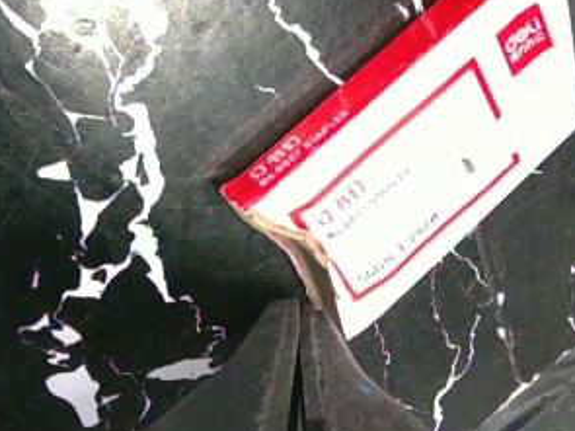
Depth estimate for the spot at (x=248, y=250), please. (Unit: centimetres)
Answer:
Approximately 14.0 cm
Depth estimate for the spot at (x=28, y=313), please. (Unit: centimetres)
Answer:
Approximately 12.4 cm
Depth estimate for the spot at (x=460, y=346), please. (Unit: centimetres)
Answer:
Approximately 18.2 cm
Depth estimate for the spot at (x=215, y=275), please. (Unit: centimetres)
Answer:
Approximately 13.9 cm
